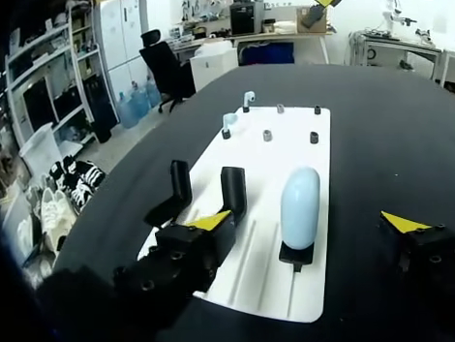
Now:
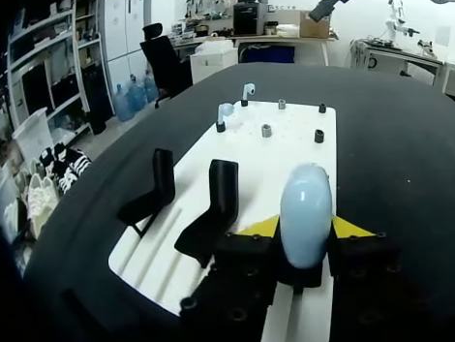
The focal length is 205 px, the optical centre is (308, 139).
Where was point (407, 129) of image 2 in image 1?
[398, 125]
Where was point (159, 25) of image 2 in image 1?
[156, 31]
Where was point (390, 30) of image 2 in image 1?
[387, 21]
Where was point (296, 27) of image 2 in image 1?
[294, 23]
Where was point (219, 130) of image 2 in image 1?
[225, 137]
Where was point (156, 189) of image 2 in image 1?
[175, 195]
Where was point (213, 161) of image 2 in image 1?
[223, 168]
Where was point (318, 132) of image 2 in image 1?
[312, 134]
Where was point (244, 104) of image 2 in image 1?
[245, 110]
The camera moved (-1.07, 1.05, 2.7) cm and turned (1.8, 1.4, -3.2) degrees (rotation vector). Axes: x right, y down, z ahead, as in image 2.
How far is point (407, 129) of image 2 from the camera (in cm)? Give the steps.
Same point in image 1: (398, 125)
Lens distortion: too large to triangulate
Depth ≈ 28.9 cm
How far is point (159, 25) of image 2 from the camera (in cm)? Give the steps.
Same point in image 1: (156, 31)
Lens distortion: too large to triangulate
Depth ≈ 145.7 cm
